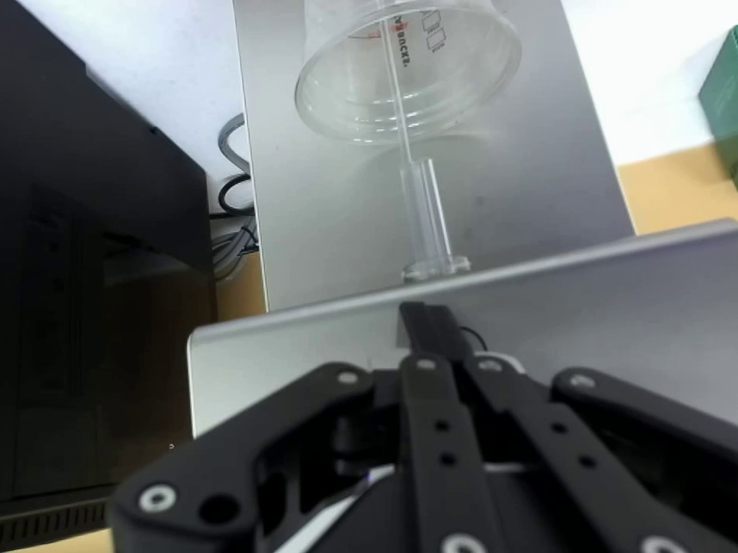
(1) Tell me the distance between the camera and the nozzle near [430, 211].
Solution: around 8.8 inches
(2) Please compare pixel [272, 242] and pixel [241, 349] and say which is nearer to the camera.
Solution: pixel [241, 349]
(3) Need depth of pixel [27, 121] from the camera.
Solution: around 13.1 inches
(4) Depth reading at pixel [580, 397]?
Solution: around 4.7 inches
